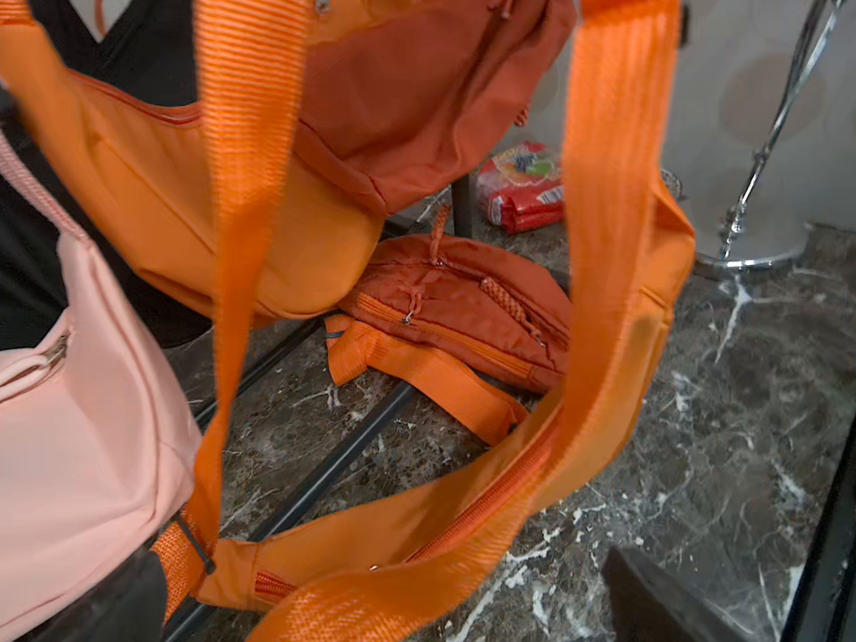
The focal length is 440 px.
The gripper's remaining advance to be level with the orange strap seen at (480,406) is 11in.
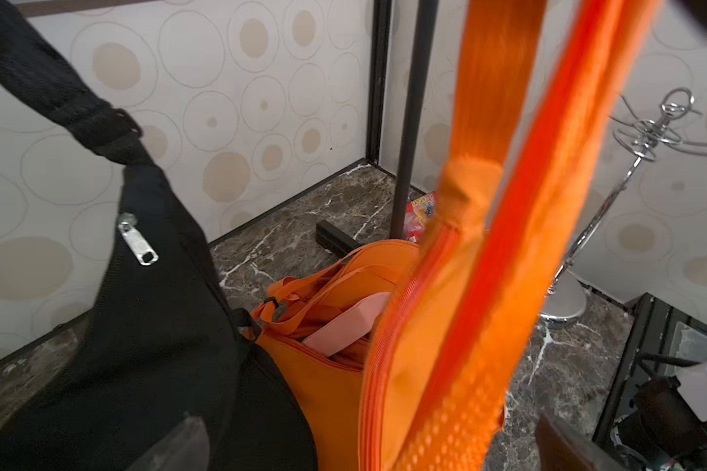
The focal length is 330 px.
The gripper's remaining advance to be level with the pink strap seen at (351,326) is 12in.
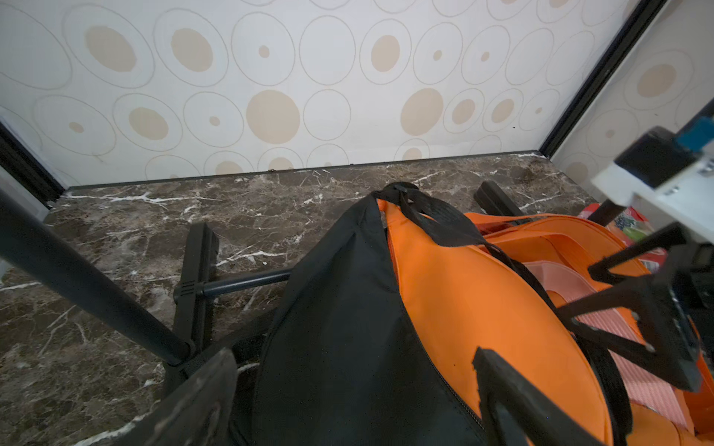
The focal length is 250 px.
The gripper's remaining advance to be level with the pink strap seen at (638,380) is 3in.
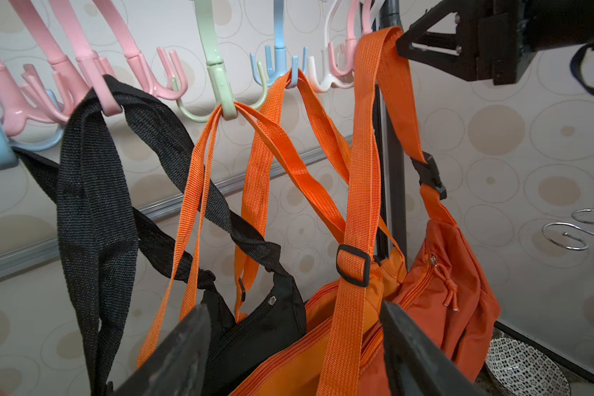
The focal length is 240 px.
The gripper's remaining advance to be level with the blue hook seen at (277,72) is 8in.
